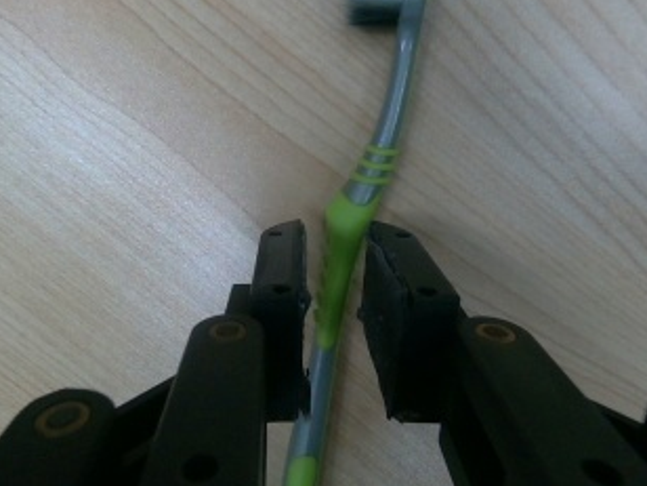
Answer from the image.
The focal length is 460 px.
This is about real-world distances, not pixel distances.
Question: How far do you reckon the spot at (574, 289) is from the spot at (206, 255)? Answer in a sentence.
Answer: The distance is about 3.8 inches.

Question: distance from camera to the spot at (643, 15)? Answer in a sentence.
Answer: Its depth is about 4.4 inches.

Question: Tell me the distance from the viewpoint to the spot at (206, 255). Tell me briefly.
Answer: 4.7 inches or so.

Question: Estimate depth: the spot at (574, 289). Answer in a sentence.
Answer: It's roughly 4.9 inches from the lens.

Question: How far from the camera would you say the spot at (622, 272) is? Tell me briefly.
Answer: 4.9 inches from the camera.

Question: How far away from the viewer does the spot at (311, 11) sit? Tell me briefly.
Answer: Around 4.3 inches.

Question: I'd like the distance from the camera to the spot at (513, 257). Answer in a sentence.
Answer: That's 4.8 inches.

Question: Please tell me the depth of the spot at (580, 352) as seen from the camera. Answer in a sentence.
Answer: Its depth is about 5.0 inches.

